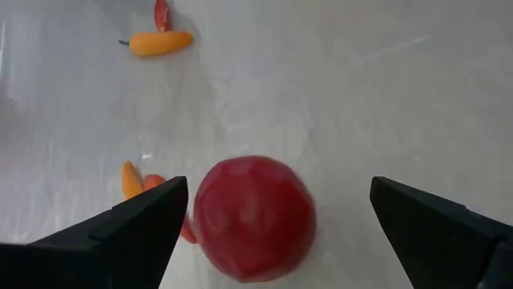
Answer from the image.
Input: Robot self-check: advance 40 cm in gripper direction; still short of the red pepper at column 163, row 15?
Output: no
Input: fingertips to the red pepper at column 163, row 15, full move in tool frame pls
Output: left: 9.9 cm, up: 8.8 cm, forward: 17.0 cm
